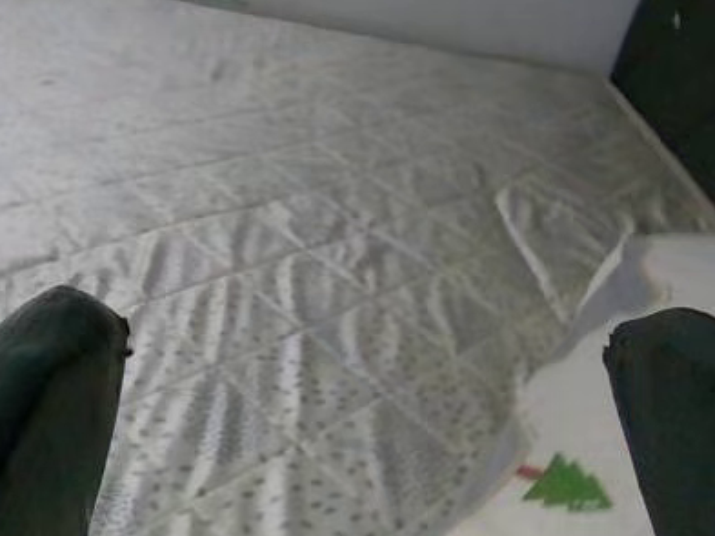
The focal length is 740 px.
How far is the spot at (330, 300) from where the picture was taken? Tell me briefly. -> About 0.691 meters from the camera.
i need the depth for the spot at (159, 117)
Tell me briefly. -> 0.921 meters from the camera.
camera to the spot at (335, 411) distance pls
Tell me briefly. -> Somewhere near 0.577 meters.
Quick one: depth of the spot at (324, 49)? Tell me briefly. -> Maybe 1.229 meters.
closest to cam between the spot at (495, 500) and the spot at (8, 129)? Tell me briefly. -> Looks like the spot at (495, 500).
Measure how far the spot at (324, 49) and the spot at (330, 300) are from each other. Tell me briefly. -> Around 0.661 meters, point to point.
